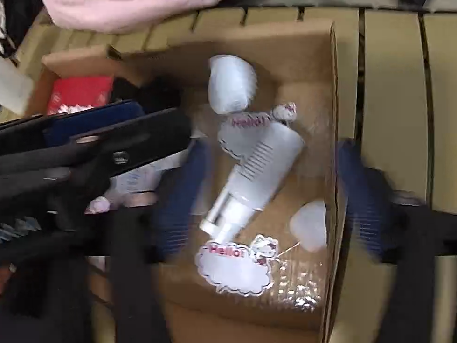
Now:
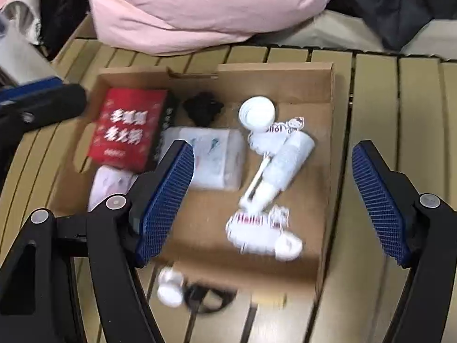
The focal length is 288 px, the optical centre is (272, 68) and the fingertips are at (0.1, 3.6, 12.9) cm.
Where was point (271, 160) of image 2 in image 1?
[241, 168]
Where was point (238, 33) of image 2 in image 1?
out of view
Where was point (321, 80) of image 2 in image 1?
[318, 49]
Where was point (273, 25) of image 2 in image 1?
out of view
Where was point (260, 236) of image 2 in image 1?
[241, 274]
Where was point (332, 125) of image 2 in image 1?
[337, 112]
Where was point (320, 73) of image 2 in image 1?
[316, 38]
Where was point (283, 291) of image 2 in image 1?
out of view
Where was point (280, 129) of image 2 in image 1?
[262, 122]
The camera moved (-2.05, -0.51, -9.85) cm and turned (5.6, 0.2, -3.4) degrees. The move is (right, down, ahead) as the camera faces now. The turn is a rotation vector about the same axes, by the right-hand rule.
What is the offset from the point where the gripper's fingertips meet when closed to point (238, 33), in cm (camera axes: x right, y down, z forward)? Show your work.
Same point in image 1: out of view, so can't triangulate
Estimated depth ~ 37.1 cm
Right of the camera = (x - centre x) * depth / focal length = (238 - 272) * 37.1 / 288 = -4.4 cm
Down from the camera = (y - centre y) * depth / focal length = (33 - 68) * 37.1 / 288 = -4.5 cm
From the fingertips = (right, down, depth) - fingertips = (-4.4, -4.5, 37.1) - (0.1, 3.6, 12.9) = (-4.5, -8.1, 24.2) cm
Would the fingertips close on that exact spot? no
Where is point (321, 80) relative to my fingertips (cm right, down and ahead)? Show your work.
Same point in image 1: (318, 49)
Lens distortion: small
Without the rotation = (318, 49) rotated by (-5.6, -0.2, 3.4) degrees = (317, 80)
Parallax in x = 317 - 321 = -4 px, too small to triangulate
Estimated depth ~ 28.9 cm
Right of the camera = (x - centre x) * depth / focal length = (321 - 272) * 28.9 / 288 = 4.9 cm
Down from the camera = (y - centre y) * depth / focal length = (80 - 68) * 28.9 / 288 = 1.2 cm
From the fingertips = (right, down, depth) - fingertips = (4.9, 1.2, 28.9) - (0.1, 3.6, 12.9) = (4.8, -2.4, 16.0) cm
Would the fingertips close on that exact spot? no
